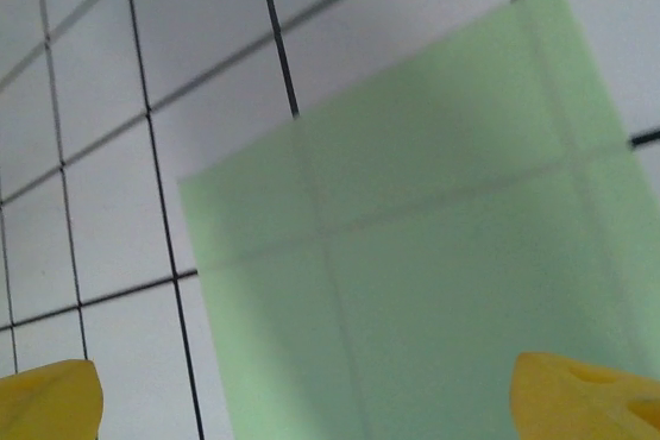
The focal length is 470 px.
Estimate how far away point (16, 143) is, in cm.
37.7
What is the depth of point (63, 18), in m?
0.340
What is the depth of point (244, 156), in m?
0.235
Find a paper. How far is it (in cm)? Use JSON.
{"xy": [457, 218], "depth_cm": 17.4}
